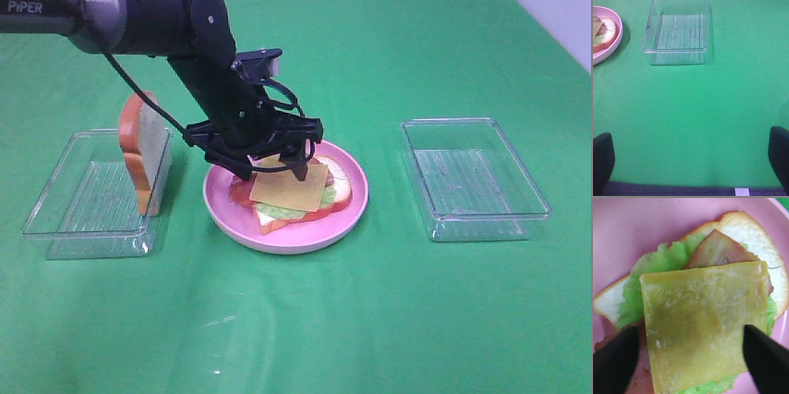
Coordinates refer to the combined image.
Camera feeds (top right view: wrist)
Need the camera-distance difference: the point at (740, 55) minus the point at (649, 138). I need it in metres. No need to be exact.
Relative to the camera, the point at (740, 55) is deeper than the point at (649, 138) by 0.09 m.

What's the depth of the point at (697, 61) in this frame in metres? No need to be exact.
In this image, the depth of the point at (697, 61) is roughly 0.43 m.

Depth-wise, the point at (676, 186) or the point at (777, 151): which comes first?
Of the point at (676, 186) and the point at (777, 151), the camera is closer to the point at (777, 151).

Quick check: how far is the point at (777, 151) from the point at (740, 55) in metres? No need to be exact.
The point at (740, 55) lies at a distance from the point at (777, 151) of about 0.36 m.

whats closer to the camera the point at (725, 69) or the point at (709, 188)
Measured from the camera, the closer of the point at (725, 69) and the point at (709, 188) is the point at (709, 188).

